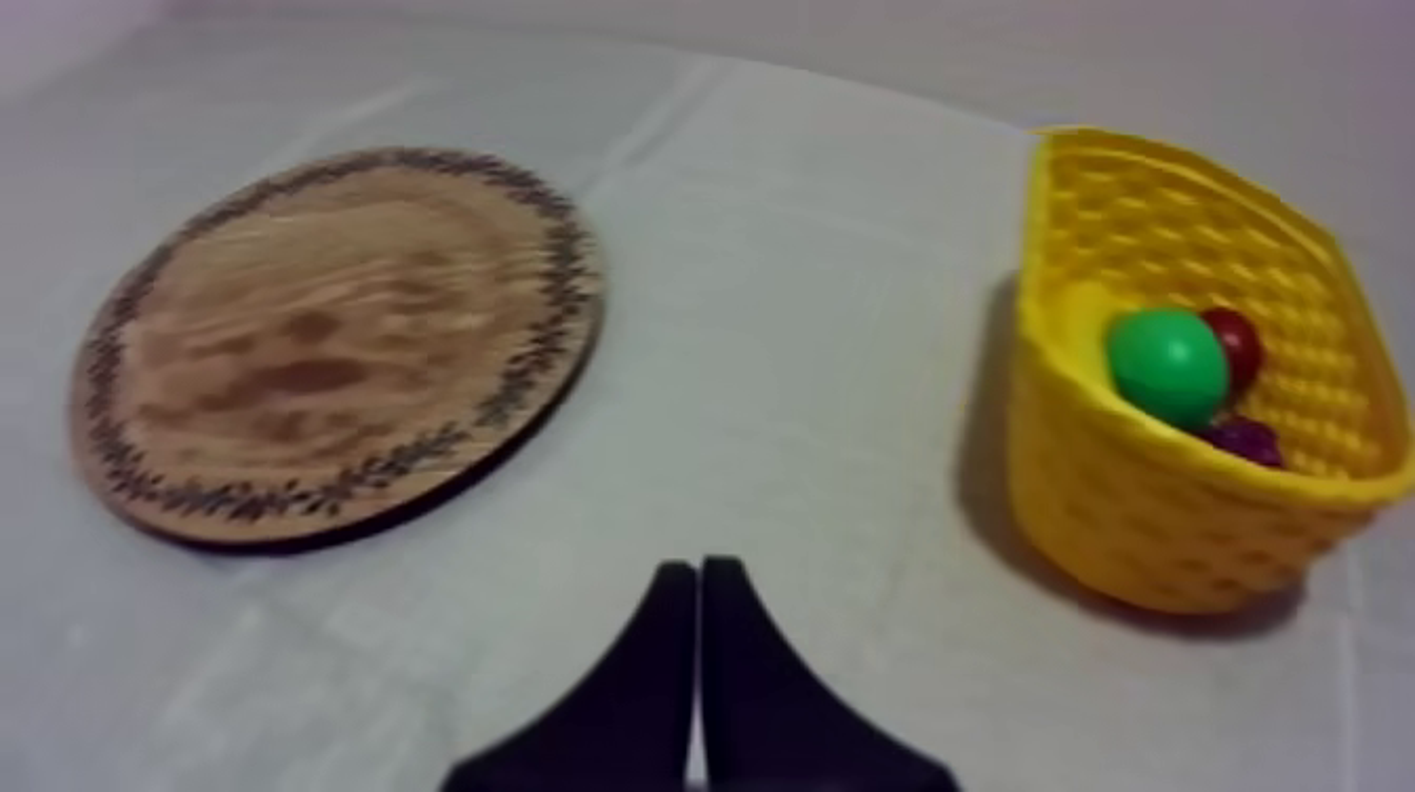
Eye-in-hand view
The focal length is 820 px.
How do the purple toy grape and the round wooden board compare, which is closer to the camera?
the purple toy grape

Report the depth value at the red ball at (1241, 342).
approx. 35.7 cm

